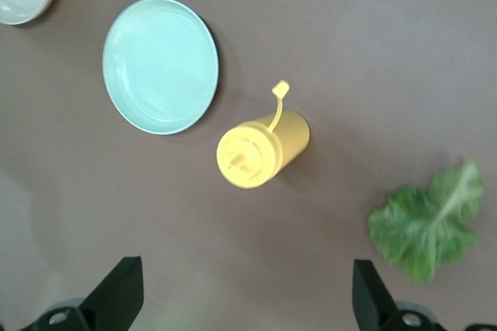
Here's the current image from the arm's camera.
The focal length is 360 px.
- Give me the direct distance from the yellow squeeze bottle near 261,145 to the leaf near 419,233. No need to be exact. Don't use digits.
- ten inches
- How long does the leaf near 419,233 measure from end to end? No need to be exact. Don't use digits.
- six inches
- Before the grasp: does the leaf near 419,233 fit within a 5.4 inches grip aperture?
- yes
